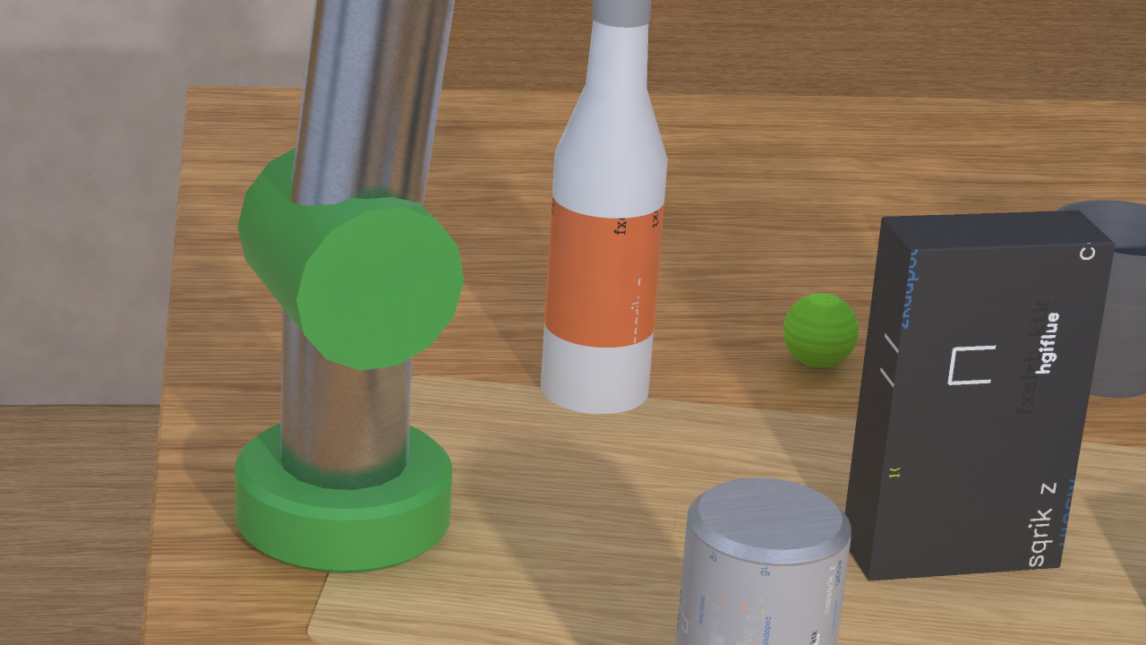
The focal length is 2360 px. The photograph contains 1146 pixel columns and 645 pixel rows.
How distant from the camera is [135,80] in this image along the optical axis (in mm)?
2541

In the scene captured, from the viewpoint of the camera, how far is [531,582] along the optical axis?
1.116m

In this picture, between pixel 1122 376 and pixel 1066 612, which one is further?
pixel 1122 376

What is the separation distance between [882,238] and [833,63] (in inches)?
115.68

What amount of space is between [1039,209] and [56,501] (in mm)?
1283

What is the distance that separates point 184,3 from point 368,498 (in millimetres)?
1500

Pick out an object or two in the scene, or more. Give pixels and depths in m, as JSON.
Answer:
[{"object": "bottle", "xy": [606, 226], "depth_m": 1.231}, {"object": "box", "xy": [974, 391], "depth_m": 1.101}]

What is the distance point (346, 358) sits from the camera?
1.068 m

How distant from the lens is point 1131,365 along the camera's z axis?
132.5 centimetres

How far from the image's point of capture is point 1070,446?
1127 millimetres

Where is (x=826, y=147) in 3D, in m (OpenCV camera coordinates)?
(0.181, -0.125, 1.678)

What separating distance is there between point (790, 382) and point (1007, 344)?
25.1cm

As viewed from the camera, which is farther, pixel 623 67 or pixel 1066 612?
pixel 623 67

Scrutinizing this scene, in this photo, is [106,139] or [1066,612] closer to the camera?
[1066,612]

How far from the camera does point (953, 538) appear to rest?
3.723 ft

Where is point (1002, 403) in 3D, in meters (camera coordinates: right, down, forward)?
(0.202, 0.038, 1.108)

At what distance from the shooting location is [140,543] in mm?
2437

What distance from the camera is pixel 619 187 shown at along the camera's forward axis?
1222 millimetres
